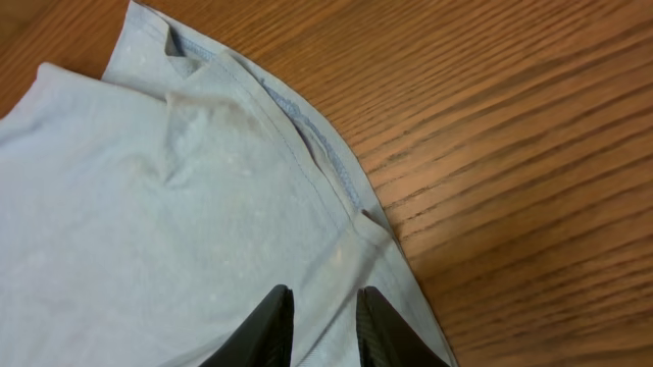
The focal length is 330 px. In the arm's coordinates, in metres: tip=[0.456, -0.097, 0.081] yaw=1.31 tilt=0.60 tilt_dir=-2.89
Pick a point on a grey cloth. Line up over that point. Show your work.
Grey cloth: pixel (187, 194)
Spot straight below the gripper: (376, 260)
Offset right in the image ~ -0.130 m
Offset up in the image ~ 0.037 m
Image right, in the arm's axes = (cos(yaw), sin(yaw)) = (cos(1.31), sin(1.31)) = (0.258, 0.966)
Image up, in the arm's axes = (-sin(yaw), cos(yaw)) = (-0.966, 0.258)
Move = offset right * image right + offset up * image up = -0.130 * (0.258, 0.966) + 0.037 * (-0.966, 0.258) = (-0.069, -0.116) m
Target = tip + move = (0.456, -0.097) + (-0.069, -0.116) = (0.387, -0.213) m
Distance to move = sqrt((-0.069)**2 + (-0.116)**2) = 0.135 m
Already lined up (within 0.02 m)? 0.135 >= 0.02, so no
